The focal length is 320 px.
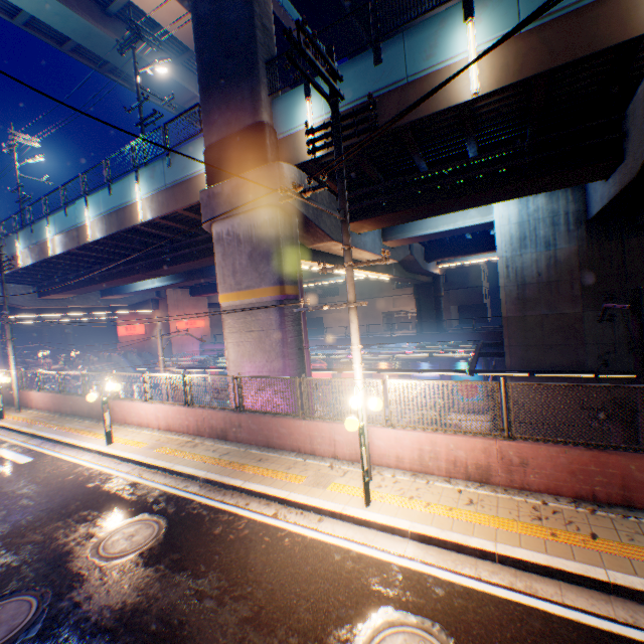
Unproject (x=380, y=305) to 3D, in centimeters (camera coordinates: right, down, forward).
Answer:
(977, -276, 5347)

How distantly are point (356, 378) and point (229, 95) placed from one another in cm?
1139

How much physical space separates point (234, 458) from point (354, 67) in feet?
41.0

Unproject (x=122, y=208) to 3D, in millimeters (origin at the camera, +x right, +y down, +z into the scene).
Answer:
(-10477, -5938, 16891)

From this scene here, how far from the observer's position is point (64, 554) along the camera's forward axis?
246 inches

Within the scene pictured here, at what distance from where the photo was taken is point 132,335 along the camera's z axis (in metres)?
45.9

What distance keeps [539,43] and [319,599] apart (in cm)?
1245

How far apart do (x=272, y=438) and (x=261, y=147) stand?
9782mm

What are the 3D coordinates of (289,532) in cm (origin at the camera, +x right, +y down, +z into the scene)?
(-64, 412, 630)

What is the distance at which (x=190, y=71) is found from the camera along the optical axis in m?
26.4

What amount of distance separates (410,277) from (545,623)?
89.9 ft

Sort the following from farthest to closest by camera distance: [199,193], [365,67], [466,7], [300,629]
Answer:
[199,193]
[365,67]
[466,7]
[300,629]

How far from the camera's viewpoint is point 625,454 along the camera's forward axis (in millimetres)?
5750

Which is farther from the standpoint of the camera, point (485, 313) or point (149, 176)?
point (485, 313)

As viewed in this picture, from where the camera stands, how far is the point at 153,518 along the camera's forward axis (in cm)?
718

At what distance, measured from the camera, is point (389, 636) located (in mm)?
4141

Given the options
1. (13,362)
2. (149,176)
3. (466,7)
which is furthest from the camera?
(13,362)

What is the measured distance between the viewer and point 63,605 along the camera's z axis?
5.08 m

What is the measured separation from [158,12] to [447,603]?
29.6m

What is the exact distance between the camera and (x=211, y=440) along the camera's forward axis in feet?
36.1

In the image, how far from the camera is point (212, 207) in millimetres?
12469

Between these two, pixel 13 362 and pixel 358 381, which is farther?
pixel 13 362

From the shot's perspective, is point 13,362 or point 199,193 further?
point 13,362
